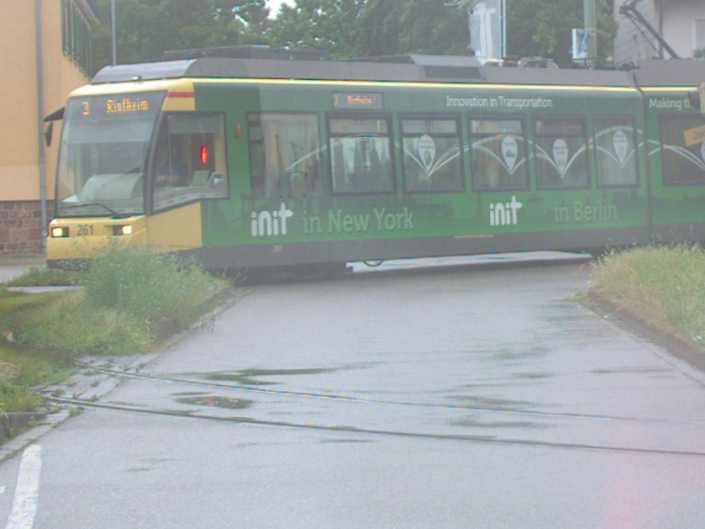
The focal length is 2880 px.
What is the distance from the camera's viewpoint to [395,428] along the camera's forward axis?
16791 millimetres

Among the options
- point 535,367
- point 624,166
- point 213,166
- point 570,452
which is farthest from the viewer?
point 624,166

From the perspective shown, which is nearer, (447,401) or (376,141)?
(447,401)

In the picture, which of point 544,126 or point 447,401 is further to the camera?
point 544,126

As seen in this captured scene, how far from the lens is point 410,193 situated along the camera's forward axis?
1742 inches

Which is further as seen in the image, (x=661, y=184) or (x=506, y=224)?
(x=661, y=184)

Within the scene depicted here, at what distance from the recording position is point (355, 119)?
43.3 metres

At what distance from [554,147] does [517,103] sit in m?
1.24

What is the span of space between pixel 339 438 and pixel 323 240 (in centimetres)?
2648

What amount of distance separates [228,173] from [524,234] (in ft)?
22.4

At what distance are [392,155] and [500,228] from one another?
289cm

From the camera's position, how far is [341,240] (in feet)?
141

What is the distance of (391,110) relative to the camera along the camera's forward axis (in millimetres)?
43961

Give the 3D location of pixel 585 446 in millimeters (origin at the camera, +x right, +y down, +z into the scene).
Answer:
(1261, 980, 15600)

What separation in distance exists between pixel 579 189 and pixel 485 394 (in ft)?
93.6

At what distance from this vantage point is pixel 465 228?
4532cm

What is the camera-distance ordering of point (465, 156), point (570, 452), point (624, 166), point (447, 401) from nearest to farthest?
point (570, 452)
point (447, 401)
point (465, 156)
point (624, 166)

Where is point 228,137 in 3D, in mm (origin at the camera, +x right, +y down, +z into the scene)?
(-1823, -1863, 42688)

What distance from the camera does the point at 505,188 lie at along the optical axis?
46229mm

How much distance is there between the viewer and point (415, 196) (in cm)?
4438

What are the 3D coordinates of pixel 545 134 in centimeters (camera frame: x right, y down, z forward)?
(316, -210, 4710)

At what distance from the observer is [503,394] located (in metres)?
19.4

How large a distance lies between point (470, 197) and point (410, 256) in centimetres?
162
